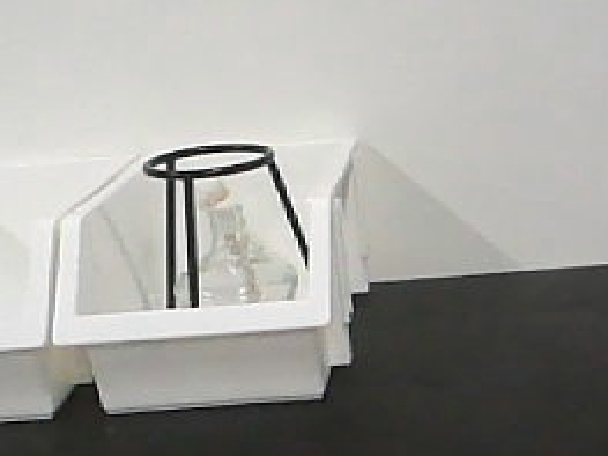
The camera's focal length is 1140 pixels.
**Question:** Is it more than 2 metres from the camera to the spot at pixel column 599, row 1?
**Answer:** no

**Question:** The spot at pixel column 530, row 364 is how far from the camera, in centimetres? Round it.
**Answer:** ~68 centimetres

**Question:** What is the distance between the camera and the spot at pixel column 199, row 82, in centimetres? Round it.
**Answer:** ~85 centimetres

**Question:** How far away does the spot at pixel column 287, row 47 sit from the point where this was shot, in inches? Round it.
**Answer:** ~33 inches

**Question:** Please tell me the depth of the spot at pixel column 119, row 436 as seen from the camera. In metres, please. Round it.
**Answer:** ~0.66 metres

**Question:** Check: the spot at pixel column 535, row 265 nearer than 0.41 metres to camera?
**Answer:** no

